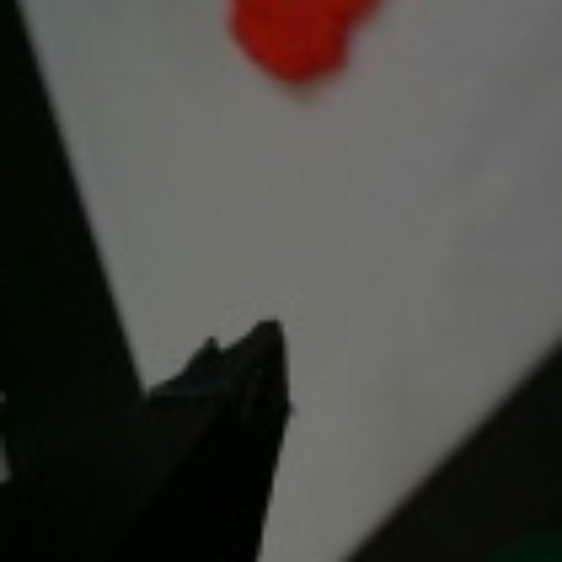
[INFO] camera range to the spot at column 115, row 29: 42 cm.
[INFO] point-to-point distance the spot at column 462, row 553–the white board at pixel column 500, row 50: 13 cm.
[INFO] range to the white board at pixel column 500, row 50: 28 cm.
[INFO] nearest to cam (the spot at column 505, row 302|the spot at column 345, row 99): The spot at column 505, row 302.
